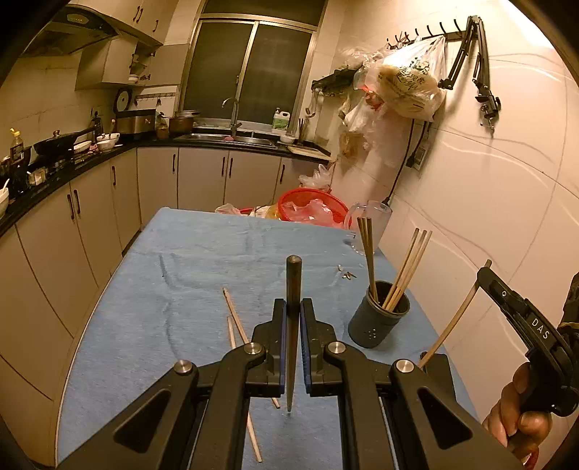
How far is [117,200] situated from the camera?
1.119m

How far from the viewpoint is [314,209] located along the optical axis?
94.6cm

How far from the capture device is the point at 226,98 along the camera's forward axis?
1.661 metres

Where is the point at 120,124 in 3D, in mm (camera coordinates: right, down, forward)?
(-1213, -886, 1063)

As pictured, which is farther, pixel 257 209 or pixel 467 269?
pixel 257 209

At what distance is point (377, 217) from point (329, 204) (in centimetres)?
54.6

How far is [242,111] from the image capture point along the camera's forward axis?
1.768 meters

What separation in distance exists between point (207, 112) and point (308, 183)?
1281 millimetres

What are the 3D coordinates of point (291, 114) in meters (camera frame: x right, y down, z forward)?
(0.020, -1.276, 1.843)

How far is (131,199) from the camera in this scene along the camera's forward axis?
1322mm

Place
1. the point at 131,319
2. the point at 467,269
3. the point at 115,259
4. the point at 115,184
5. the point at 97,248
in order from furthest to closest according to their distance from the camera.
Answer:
the point at 115,259 → the point at 115,184 → the point at 97,248 → the point at 467,269 → the point at 131,319

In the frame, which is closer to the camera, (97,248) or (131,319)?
(131,319)

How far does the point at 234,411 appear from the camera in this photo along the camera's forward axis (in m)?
0.050

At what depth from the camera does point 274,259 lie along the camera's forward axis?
52.6 cm

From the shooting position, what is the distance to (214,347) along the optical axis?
302 mm

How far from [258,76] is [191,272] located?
201.3 centimetres

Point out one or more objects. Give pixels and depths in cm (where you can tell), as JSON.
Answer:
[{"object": "dark cylindrical holder", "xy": [378, 318], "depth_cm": 32.2}, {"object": "cluttered counter", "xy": [72, 152]}, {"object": "dark chopstick", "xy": [292, 325], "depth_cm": 12.2}, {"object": "clear glass jug", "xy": [371, 226]}, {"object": "blue cloth", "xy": [181, 282], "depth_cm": 39.4}, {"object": "red basket", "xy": [311, 208], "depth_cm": 90.3}]

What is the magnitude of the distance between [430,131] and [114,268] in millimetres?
1872
